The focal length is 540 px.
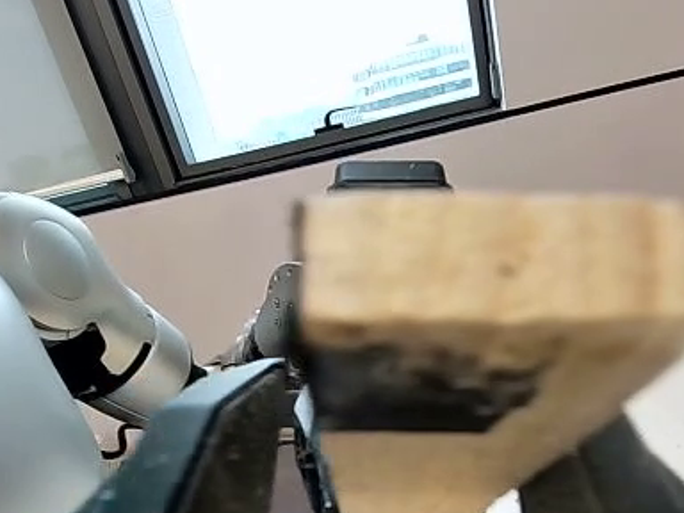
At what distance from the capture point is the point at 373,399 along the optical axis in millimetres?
61

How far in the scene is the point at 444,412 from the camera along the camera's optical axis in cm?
6.1

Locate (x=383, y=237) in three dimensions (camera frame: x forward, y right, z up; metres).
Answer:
(0.056, 0.004, 0.002)

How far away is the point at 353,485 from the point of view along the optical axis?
8.6 centimetres

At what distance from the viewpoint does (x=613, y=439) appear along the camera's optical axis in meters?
0.064

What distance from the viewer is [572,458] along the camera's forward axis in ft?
0.209

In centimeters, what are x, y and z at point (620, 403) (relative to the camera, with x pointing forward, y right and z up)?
(5.8, 3.2, -1.7)

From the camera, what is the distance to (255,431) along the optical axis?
0.083 metres

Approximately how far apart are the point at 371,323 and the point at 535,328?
0.016m

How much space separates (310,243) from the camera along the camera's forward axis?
0.186 feet

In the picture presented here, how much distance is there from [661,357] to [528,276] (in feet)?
0.055

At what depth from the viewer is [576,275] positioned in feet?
0.169

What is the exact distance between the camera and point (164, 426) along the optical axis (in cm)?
7.3

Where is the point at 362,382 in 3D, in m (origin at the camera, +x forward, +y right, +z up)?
(0.059, 0.002, -0.014)
